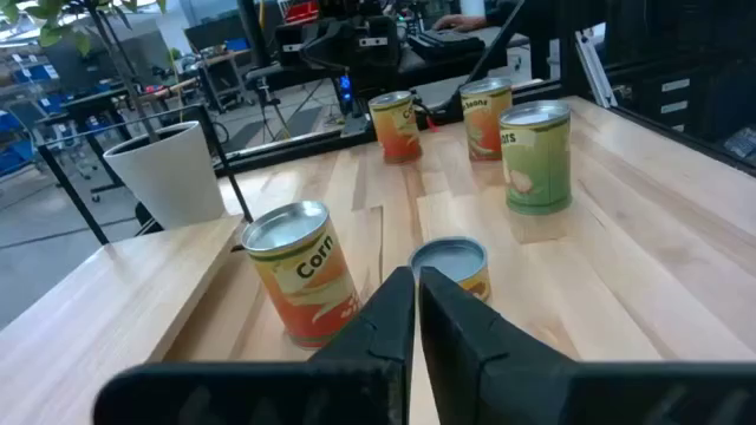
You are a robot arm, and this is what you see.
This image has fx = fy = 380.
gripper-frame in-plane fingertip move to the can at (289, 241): left 7.5 centimeters, then down 5.3 centimeters
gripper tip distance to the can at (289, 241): 17.5 centimeters
